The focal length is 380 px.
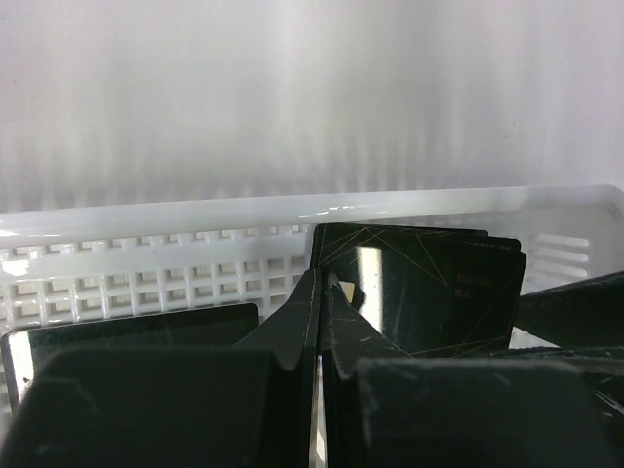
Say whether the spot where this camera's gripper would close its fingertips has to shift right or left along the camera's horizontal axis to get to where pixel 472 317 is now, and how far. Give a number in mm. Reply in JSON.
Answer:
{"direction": "right", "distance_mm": 63}

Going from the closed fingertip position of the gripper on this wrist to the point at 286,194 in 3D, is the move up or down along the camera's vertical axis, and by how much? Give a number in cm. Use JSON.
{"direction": "up", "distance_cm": 3.5}

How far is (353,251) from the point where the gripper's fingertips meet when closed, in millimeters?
19

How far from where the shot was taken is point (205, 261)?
144mm

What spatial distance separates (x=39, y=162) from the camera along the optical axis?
0.412 ft

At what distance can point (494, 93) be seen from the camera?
0.589 ft

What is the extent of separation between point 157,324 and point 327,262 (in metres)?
0.067

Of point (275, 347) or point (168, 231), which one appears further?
point (168, 231)

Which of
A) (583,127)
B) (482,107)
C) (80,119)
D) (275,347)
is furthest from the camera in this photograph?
(583,127)

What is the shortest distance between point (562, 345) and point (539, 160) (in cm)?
9.3

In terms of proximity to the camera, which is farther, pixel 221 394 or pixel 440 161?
pixel 440 161

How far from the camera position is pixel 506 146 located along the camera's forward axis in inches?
7.28

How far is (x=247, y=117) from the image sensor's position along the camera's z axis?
145 mm

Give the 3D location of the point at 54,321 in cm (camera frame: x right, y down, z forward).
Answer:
(-9.1, 3.0, 13.0)

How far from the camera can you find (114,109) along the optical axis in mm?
131

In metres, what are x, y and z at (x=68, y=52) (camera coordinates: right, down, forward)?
(-0.082, -0.061, 0.125)

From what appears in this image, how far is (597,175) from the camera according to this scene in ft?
0.676

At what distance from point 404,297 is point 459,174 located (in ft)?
0.218

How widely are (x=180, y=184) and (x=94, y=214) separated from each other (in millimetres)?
46

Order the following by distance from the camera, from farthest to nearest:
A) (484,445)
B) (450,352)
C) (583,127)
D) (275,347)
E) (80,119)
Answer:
(583,127)
(450,352)
(80,119)
(275,347)
(484,445)

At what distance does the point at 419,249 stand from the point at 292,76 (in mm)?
86

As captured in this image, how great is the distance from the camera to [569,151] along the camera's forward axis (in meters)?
0.198

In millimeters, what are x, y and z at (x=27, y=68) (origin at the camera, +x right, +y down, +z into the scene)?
(-94, -54, 122)

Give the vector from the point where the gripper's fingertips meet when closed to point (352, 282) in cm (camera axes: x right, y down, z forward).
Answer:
(1.3, 0.0, 0.5)

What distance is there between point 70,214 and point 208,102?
6.6 centimetres

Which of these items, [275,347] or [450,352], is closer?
[275,347]

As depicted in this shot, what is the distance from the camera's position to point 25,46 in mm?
121
